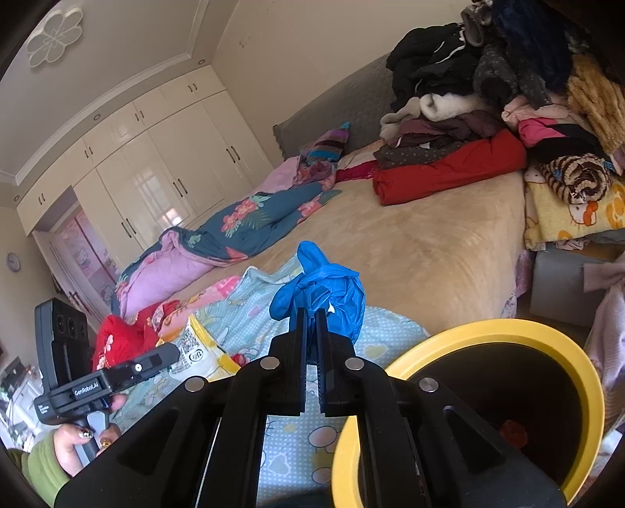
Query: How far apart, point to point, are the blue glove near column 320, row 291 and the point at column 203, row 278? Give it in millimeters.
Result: 1175 mm
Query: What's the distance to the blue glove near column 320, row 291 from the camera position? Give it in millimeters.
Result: 135 mm
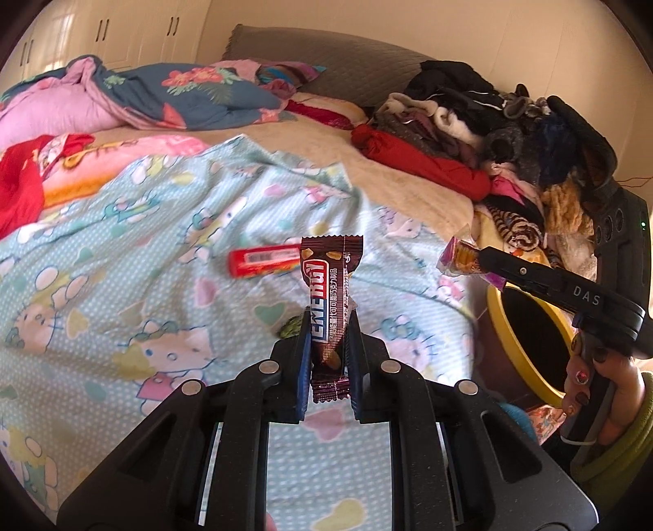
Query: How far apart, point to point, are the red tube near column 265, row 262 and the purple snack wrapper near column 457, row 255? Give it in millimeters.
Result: 173 mm
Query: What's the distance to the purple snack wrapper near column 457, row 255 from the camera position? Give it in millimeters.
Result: 166 mm
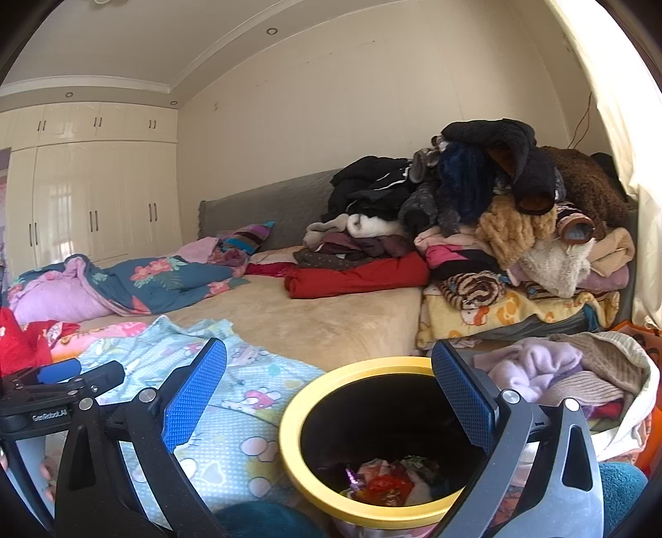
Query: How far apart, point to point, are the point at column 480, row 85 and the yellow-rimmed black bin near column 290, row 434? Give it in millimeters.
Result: 1992 mm
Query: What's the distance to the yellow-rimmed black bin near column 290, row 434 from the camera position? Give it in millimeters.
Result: 236 mm
